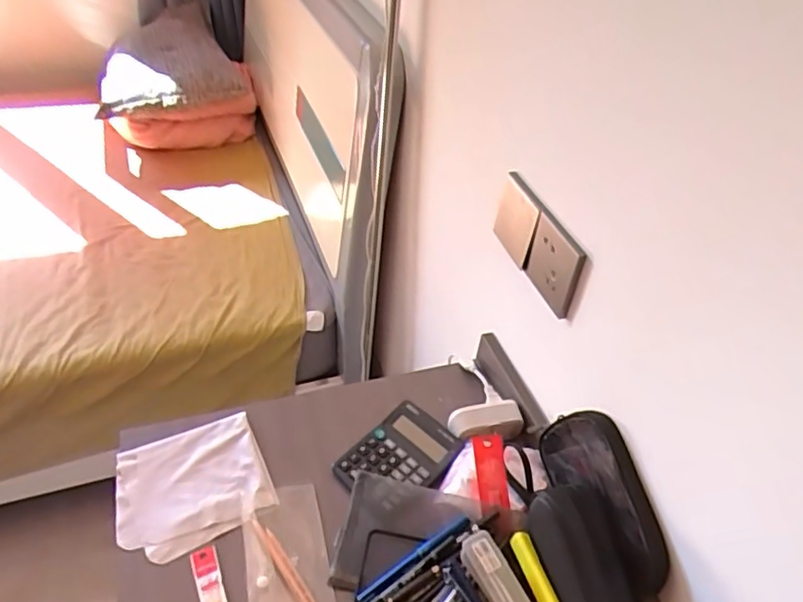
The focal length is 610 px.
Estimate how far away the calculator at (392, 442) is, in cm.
72.6
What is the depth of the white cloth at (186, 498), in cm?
69.4
